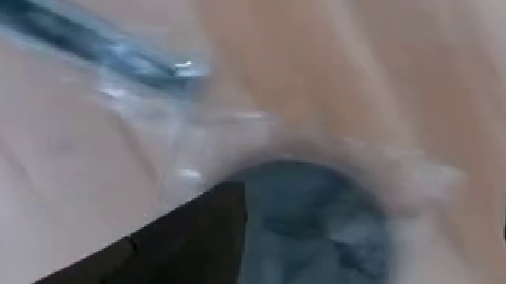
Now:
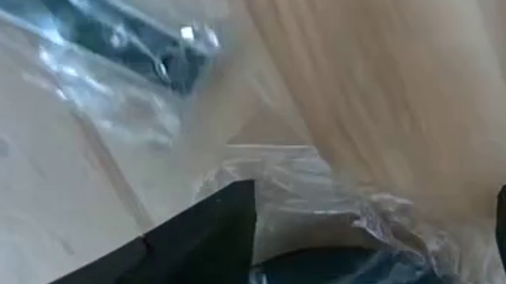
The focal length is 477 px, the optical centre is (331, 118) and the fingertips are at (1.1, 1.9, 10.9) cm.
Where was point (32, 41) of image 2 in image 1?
[95, 75]
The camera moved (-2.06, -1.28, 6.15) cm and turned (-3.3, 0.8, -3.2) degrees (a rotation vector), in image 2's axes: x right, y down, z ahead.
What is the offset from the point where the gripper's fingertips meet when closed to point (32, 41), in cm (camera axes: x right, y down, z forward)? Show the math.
Match in image 1: (95, 75)
Lens distortion: small
Without the rotation = (95, 75) rotated by (3.3, -0.8, 3.2) degrees = (88, 33)
Disparity in x = 88 - 32 = 56 px
Pixels from centre = 88 - 331 = -243 px
Depth = (focal length × move right - pixels from centre × move ahead) / disparity = (477 × (-2.06) - (-243) × 6.15) / 56 = (-982.62 - (-1494.45)) / 56 = 511.83 / 56 = 9.1 cm
Right of the camera = (x - centre x) × depth / focal length = (32 - 331) × 9.1 / 477 = -5.7 cm
Down from the camera = (y - centre y) × depth / focal length = (41 - 118) × 9.1 / 477 = -1.5 cm
Offset = (right, down, depth) - fingertips = (-5.7, -1.5, 9.1) - (1.1, 1.9, 10.9) = (-6.8, -3.4, -1.8) cm
If I closed now, would that point be between the fingertips? no
